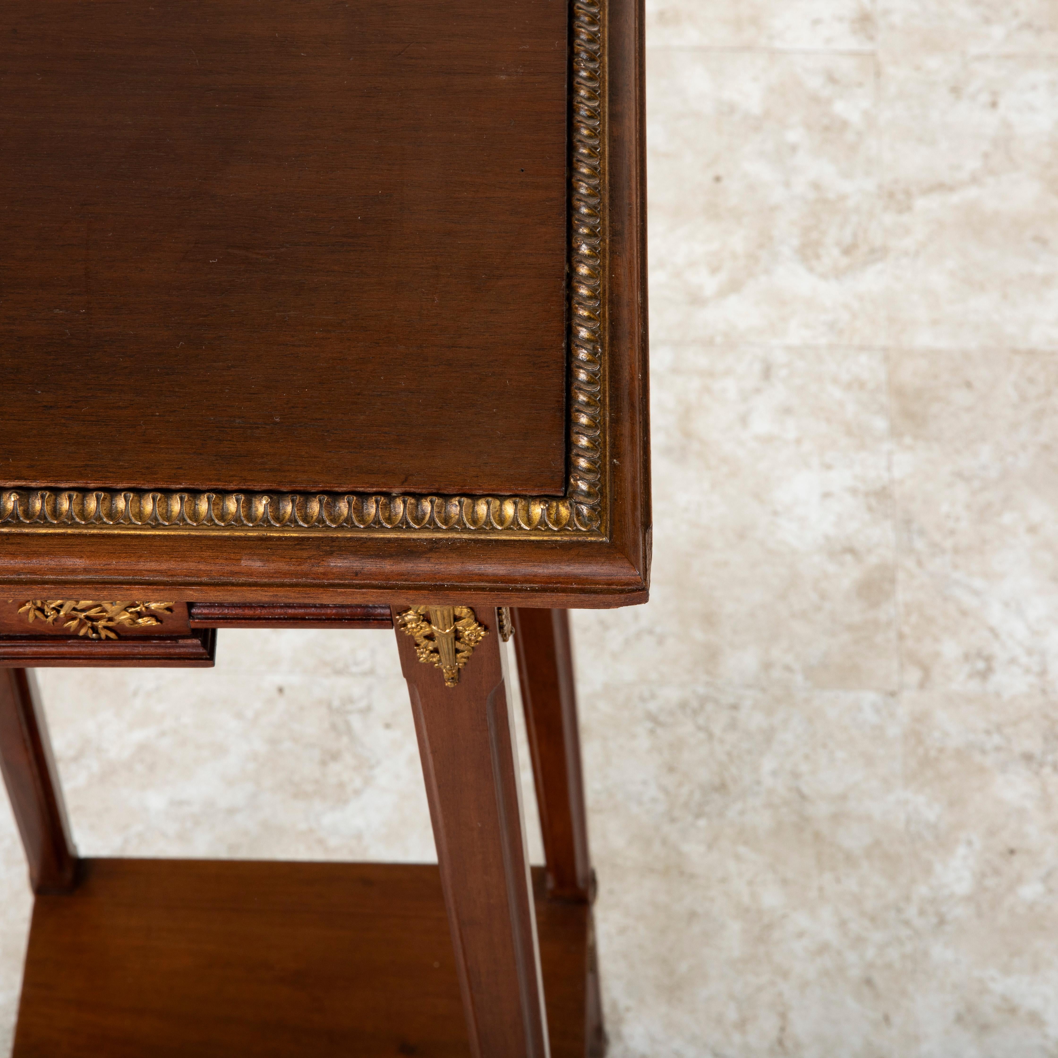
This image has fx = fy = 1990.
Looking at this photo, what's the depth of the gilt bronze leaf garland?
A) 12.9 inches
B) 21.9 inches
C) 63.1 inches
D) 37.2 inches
D)
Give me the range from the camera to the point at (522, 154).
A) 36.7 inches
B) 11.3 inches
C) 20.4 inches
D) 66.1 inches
A)
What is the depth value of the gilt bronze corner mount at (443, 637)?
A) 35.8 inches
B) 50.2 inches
A)
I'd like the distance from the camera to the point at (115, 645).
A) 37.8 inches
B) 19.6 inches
A)
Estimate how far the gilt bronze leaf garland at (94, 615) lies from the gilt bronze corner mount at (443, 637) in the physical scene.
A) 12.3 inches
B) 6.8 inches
B)
